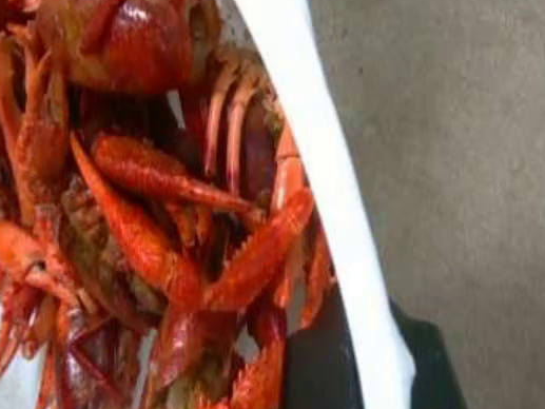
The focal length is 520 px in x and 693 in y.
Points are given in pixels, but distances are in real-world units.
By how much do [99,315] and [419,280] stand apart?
24.96 inches

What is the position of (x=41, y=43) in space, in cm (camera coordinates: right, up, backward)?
(-6.7, 3.5, -15.9)

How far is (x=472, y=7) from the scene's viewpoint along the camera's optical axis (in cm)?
67.5

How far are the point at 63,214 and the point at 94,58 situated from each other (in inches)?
1.52

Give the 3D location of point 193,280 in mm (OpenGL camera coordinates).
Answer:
(-22, -17, -149)

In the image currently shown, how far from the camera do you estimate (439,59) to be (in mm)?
698

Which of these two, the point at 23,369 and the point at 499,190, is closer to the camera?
the point at 23,369

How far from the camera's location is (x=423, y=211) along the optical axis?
2.391ft

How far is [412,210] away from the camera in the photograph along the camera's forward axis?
0.73 meters

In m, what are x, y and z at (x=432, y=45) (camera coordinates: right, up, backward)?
(0.220, 0.161, -0.701)

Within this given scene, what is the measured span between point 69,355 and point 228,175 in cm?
7.5

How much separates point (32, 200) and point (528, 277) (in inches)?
26.26

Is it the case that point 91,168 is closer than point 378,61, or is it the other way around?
point 91,168

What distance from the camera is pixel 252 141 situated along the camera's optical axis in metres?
0.15

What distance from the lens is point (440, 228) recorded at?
0.72m

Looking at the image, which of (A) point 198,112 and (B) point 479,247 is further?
(B) point 479,247

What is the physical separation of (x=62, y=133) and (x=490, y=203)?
0.64 meters

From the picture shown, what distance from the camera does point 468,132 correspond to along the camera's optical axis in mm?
692

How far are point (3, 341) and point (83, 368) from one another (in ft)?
0.15

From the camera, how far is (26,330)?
0.630 ft

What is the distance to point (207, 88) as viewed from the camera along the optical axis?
0.16 m
